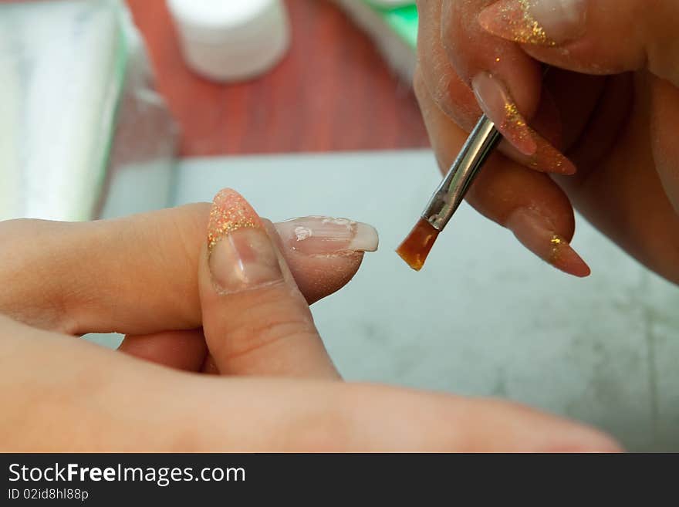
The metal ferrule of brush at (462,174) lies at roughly 0.202 m from the camera.
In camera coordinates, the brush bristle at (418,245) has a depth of 0.207 m.
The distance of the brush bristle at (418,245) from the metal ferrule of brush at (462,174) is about 0.015 m.
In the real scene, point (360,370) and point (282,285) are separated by 0.076 m, point to point.
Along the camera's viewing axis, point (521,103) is 0.188 m out.
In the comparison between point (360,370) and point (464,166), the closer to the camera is point (464,166).
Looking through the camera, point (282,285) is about 0.175 m away.
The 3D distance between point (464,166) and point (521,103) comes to 0.018 m.
